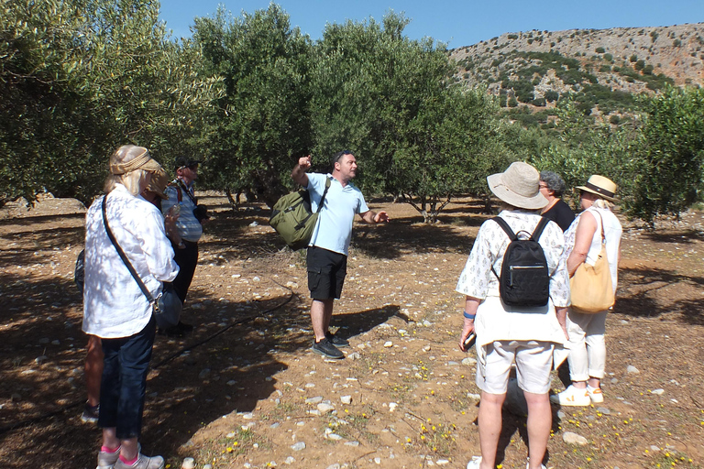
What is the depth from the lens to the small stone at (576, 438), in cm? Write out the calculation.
Opposite edges: (562, 436), (587, 440)
Real span parallel to the image plane ≈ 22.5 cm
Span in the image = √((587 − 562)² + (440 − 436)²) = 25 px
Focal length ≈ 460 px
Depth = focal length × real span ÷ span in the image = 460 × 22.5 ÷ 25 = 414.0 cm
